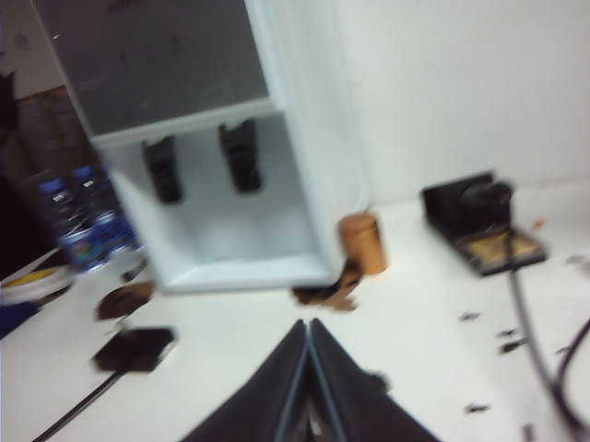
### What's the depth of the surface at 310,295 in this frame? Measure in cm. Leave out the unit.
46.1

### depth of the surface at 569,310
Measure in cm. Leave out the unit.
35.1

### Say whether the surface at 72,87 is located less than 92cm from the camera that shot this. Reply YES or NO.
YES

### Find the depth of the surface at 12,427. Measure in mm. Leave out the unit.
394

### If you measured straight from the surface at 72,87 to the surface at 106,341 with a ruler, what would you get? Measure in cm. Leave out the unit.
28.9

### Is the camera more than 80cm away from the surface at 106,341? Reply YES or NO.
NO

